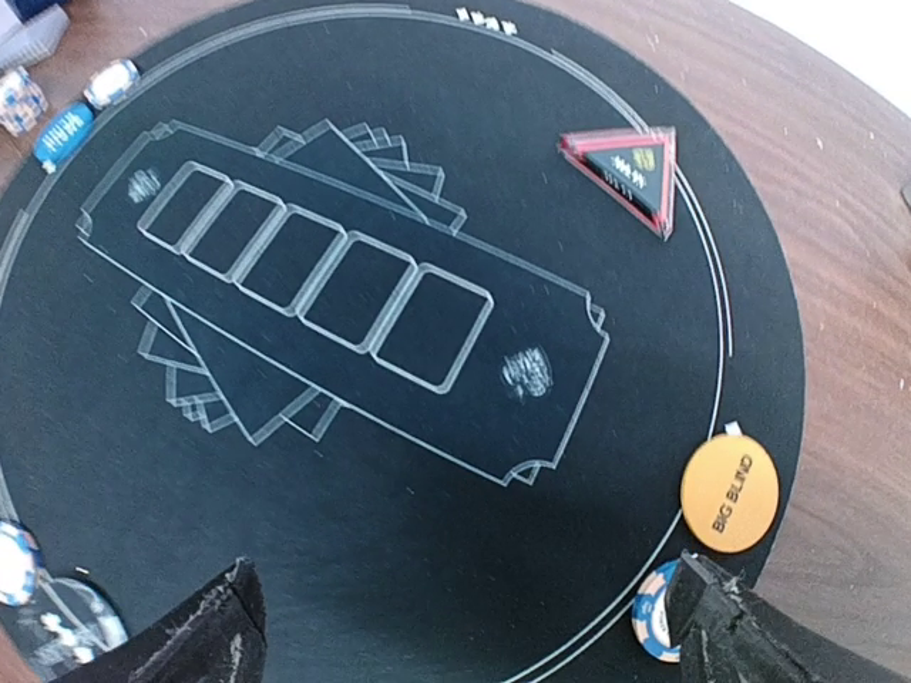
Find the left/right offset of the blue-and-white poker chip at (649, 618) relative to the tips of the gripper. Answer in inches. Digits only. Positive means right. +2.7
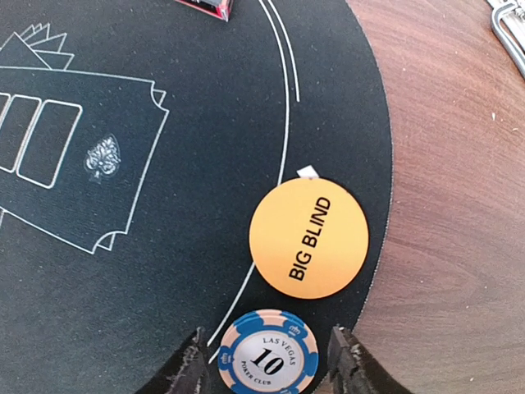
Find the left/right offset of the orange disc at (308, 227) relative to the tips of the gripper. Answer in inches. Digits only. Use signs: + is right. +0.6
